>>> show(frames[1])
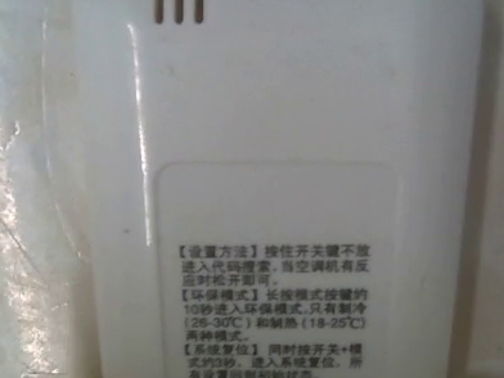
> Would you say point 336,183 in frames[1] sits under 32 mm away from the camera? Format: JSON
{"answer": false}
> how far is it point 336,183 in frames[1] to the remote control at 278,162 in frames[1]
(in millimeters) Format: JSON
{"answer_mm": 8}
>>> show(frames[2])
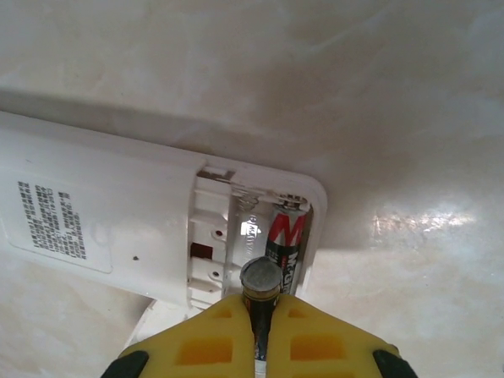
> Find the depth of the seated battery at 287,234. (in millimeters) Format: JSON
{"answer_mm": 91}
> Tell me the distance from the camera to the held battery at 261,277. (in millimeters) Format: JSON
{"answer_mm": 84}
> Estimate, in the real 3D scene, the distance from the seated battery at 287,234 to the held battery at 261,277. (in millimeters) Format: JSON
{"answer_mm": 14}
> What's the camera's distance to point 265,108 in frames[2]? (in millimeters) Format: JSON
{"answer_mm": 92}
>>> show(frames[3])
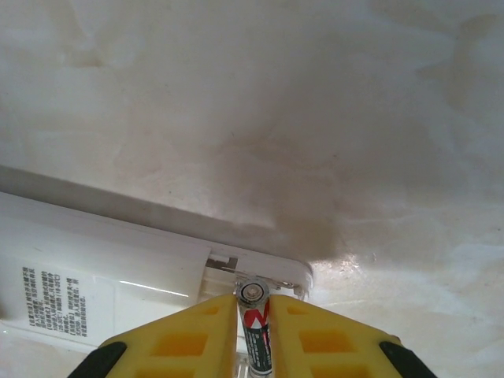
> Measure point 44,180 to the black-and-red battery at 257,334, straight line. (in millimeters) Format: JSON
{"answer_mm": 89}
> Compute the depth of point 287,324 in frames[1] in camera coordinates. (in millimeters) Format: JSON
{"answer_mm": 69}
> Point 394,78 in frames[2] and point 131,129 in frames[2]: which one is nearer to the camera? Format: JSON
{"answer": "point 394,78 in frames[2]"}
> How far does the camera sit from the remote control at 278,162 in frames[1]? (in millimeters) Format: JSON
{"answer_mm": 65}
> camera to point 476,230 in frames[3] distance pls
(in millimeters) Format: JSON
{"answer_mm": 93}
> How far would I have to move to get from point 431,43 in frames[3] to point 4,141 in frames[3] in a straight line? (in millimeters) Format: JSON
{"answer_mm": 131}
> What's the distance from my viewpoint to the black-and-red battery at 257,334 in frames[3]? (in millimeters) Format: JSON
{"answer_mm": 96}
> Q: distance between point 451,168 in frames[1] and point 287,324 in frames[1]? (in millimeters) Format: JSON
{"answer_mm": 30}
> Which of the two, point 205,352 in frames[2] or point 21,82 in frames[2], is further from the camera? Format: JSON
{"answer": "point 21,82 in frames[2]"}
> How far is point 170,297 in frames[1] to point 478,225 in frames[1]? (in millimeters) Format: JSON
{"answer_mm": 53}
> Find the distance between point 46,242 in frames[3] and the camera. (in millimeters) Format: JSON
{"answer_mm": 95}
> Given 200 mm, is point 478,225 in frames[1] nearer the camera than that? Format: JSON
{"answer": true}
